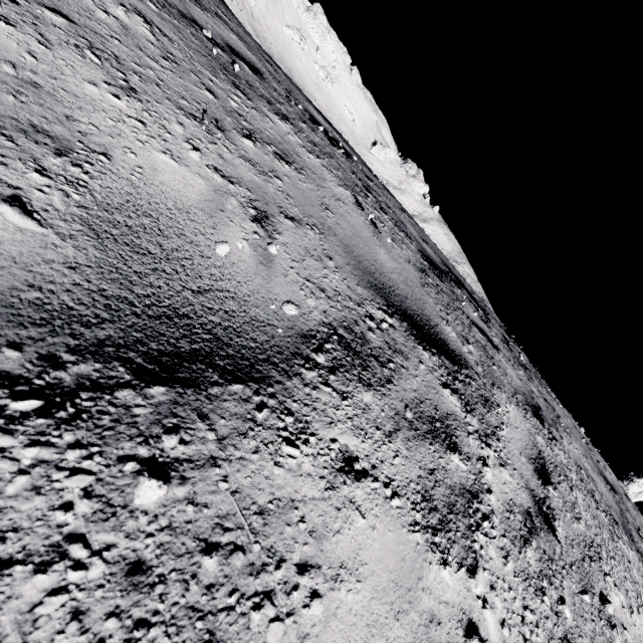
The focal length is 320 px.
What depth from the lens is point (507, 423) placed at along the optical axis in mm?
2393

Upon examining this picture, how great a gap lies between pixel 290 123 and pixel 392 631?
10.5 ft

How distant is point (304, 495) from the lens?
920mm

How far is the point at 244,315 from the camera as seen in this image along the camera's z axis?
1.11 m

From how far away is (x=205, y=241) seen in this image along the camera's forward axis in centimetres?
116

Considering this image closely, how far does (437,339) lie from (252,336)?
161 cm

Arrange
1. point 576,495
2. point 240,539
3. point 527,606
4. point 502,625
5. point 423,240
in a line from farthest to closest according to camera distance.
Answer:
point 423,240
point 576,495
point 527,606
point 502,625
point 240,539

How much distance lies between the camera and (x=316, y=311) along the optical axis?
1.42 m

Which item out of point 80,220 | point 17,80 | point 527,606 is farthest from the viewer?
point 527,606

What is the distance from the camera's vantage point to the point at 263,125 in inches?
87.9

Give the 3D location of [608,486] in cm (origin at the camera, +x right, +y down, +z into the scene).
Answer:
(449, 259, 504)

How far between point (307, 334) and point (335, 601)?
0.82 meters

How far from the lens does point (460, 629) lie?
3.51 ft

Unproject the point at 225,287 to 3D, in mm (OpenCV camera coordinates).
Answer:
(-333, -117, 1117)

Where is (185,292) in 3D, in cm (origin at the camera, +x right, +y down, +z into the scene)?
(-42, -9, 99)

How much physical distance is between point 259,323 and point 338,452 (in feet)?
1.71

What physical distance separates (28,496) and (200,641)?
0.41 meters

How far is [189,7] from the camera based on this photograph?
255 cm

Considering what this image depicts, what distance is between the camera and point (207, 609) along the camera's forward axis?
64cm

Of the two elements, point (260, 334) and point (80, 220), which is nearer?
point (80, 220)

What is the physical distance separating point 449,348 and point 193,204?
1954 mm

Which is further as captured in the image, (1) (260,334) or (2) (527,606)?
(2) (527,606)

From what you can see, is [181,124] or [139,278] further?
[181,124]
